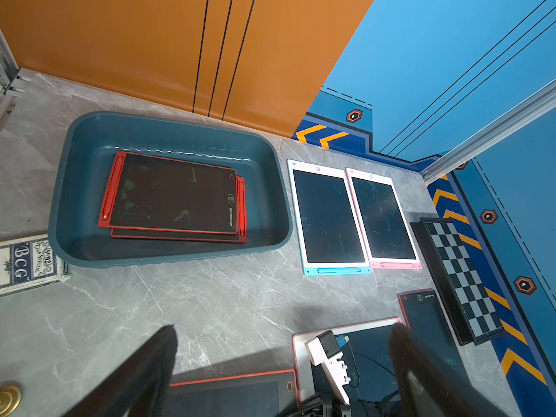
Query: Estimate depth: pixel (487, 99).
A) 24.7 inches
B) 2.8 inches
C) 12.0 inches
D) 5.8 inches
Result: A
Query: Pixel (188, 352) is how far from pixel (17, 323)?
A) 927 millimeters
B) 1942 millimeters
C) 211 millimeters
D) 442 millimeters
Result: C
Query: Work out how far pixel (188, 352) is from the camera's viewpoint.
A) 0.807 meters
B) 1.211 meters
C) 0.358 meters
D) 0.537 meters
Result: C
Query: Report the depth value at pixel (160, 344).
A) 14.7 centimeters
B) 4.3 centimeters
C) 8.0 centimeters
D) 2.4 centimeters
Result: C
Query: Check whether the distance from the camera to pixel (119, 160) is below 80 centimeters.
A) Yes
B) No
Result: A
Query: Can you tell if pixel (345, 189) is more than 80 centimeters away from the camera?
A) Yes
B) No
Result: B
